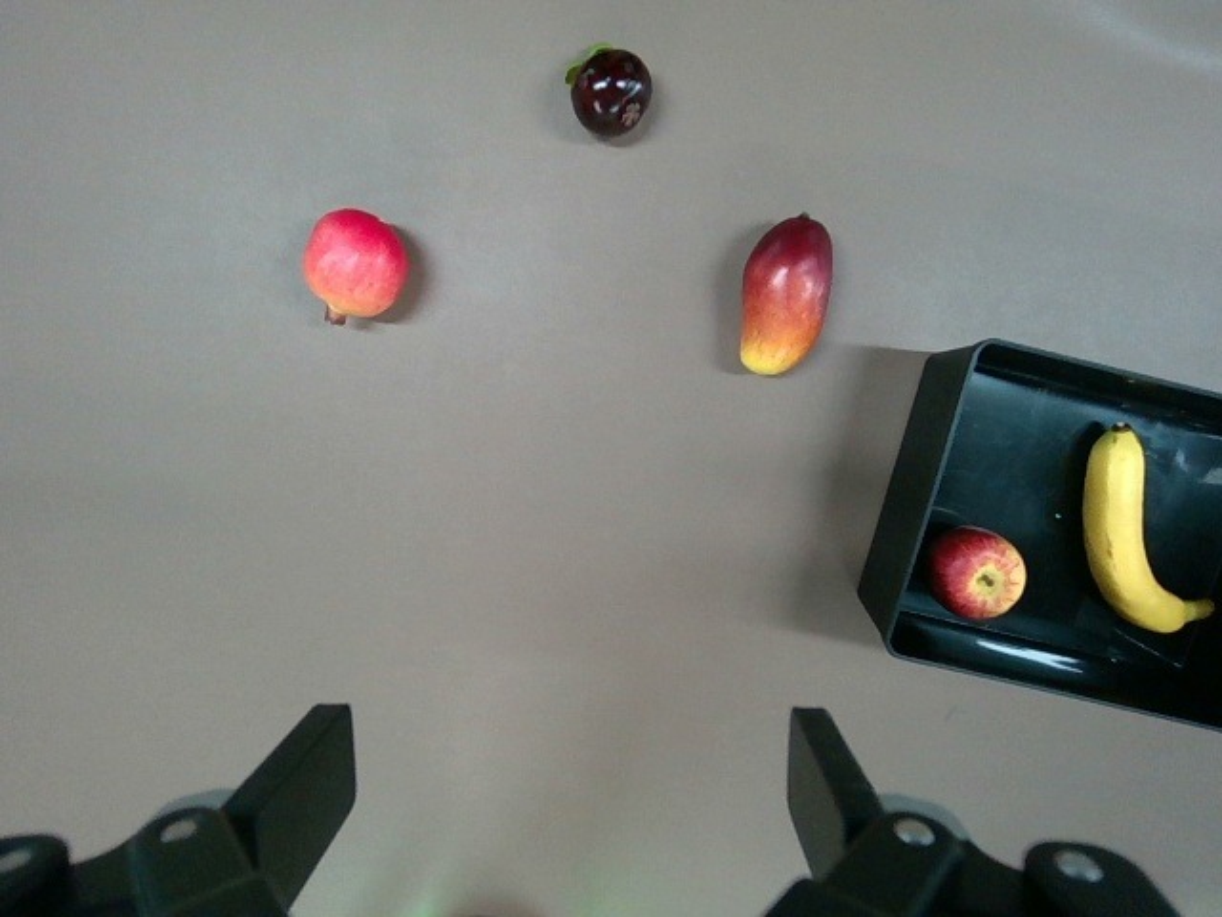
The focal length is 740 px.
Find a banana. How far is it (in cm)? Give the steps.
Location: (1114, 497)
Opposite edges: (1090, 450), (1171, 632)
Size in the image = √((1171 - 1090)² + (632 - 450)²) = 199 px
Physical size ≈ 17.2 cm
Distance from the camera = focal length · physical size / size in the image = 740 · 17.2 / 199 = 64.0 cm
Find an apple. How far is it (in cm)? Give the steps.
Location: (974, 568)
Opposite edges: (927, 572), (1026, 572)
Size in the image = 1026 - 927 = 99 px
Physical size ≈ 7.4 cm
Distance from the camera = focal length · physical size / size in the image = 740 · 7.4 / 99 = 55.3 cm
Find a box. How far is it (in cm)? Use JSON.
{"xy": [1007, 419], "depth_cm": 62.3}
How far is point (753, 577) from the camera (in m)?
0.649
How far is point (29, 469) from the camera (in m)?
0.637
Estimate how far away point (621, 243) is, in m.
0.602
